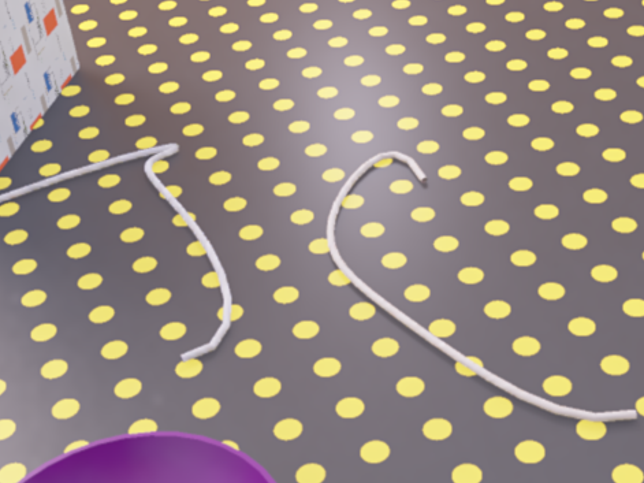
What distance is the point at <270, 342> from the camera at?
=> 771 millimetres
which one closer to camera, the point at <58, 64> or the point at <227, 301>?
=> the point at <227, 301>
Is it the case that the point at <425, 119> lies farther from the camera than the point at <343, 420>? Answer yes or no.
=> yes
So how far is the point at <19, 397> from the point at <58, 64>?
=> 379 millimetres
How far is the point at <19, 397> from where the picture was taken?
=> 756 millimetres
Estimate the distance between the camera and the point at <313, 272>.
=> 821 millimetres
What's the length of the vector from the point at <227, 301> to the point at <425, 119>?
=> 251 millimetres
